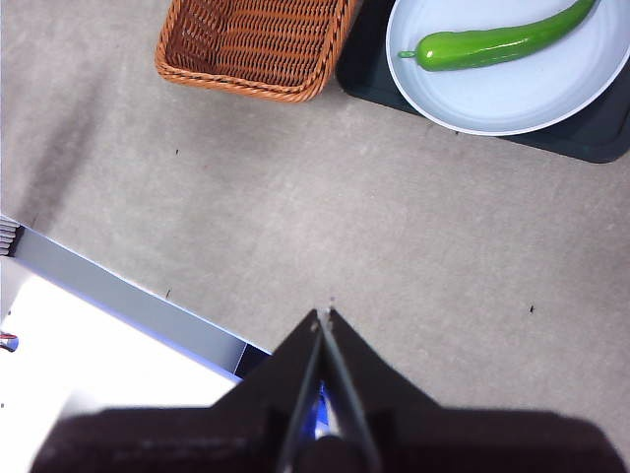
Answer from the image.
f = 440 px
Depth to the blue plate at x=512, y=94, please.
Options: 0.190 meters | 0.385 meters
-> 0.385 meters
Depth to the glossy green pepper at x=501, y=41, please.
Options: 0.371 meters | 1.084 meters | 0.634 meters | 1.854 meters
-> 0.371 meters
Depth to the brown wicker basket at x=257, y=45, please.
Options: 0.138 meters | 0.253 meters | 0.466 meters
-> 0.466 meters
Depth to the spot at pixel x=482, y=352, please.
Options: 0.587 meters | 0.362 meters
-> 0.362 meters
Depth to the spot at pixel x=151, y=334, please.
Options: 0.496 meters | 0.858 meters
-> 0.496 meters
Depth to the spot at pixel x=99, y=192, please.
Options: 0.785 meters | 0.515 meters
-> 0.515 meters
